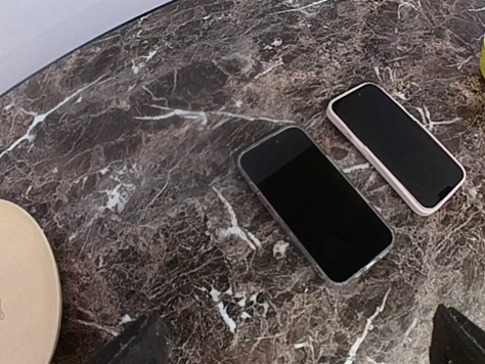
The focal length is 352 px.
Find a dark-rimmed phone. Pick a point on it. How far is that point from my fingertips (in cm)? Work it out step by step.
Where the fingertips would meet: at (300, 334), depth ≈ 9.2 cm
Dark-rimmed phone: at (315, 203), depth ≈ 29.9 cm
Ahead = object depth - fingertip depth = 29.9 - 9.2 = 20.7 cm
Right of the fingertips ≈ 1.8 cm
Down from the fingertips ≈ -0.7 cm
Distance = √(ahead² + right² + down²) = √(20.7² + 1.8² + (-0.7)²) = 20.8 cm
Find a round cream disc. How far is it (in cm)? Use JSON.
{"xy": [9, 301], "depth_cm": 22.6}
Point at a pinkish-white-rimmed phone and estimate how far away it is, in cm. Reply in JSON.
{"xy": [397, 147], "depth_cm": 33.4}
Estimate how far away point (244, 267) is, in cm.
27.5
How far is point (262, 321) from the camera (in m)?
0.25
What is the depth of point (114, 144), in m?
0.33
